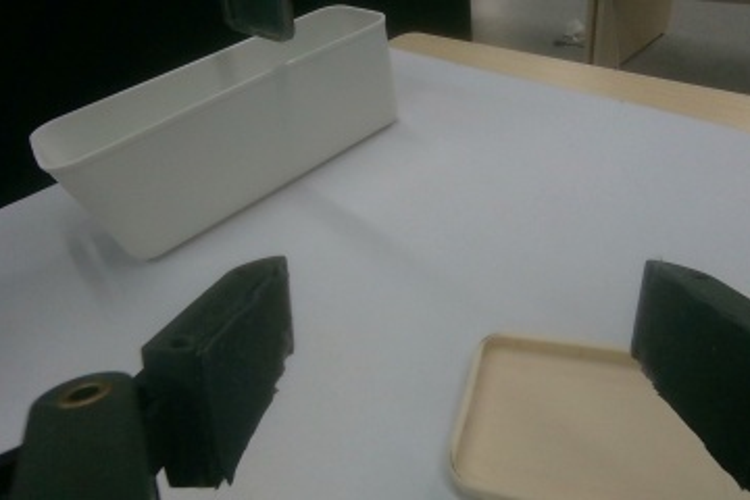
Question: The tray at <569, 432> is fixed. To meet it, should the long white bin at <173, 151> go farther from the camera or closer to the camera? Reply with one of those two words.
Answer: closer

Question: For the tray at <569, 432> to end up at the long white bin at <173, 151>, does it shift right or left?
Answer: left

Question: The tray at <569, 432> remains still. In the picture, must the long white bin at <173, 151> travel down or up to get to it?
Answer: down

